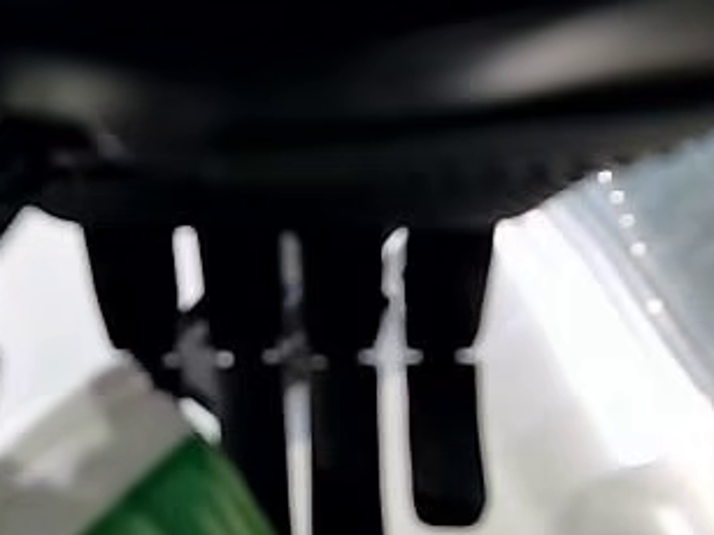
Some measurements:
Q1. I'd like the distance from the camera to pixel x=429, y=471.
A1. 5 in

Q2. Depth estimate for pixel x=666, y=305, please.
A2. 7 in

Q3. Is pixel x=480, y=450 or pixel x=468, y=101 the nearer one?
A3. pixel x=468, y=101

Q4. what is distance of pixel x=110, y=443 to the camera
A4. 3 in

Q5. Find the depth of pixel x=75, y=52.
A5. 2 in

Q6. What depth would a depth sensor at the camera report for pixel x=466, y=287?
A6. 5 in

